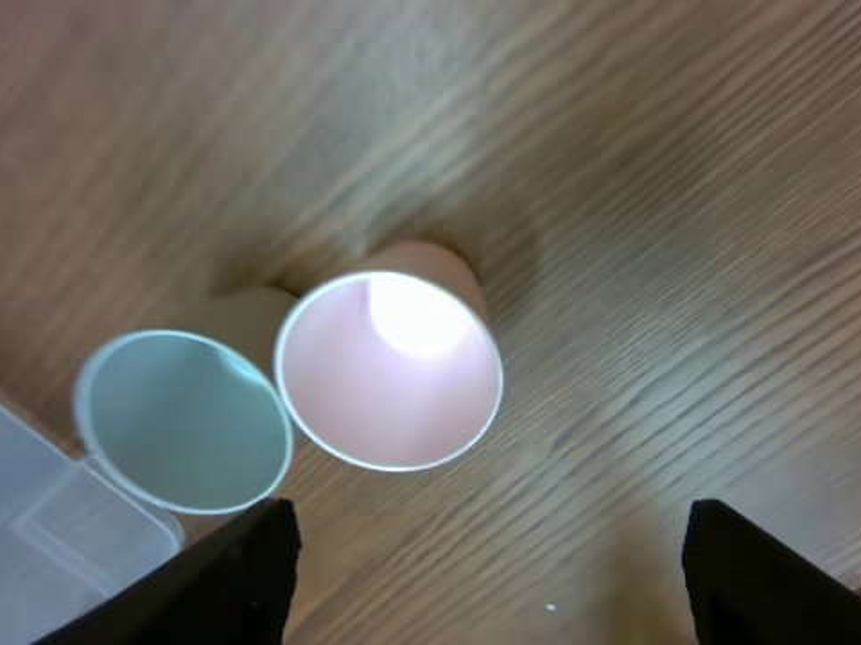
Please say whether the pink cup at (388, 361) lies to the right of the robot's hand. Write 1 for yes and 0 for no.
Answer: 0
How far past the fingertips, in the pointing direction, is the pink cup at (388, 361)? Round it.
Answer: That'd be 0.17 m.
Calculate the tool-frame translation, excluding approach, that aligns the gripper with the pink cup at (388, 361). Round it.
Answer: It's 0.04 m left and 0.06 m down in the gripper's frame.
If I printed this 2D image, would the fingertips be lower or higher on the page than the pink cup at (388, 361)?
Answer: In the 2D image, the fingertips appear lower than the pink cup at (388, 361).
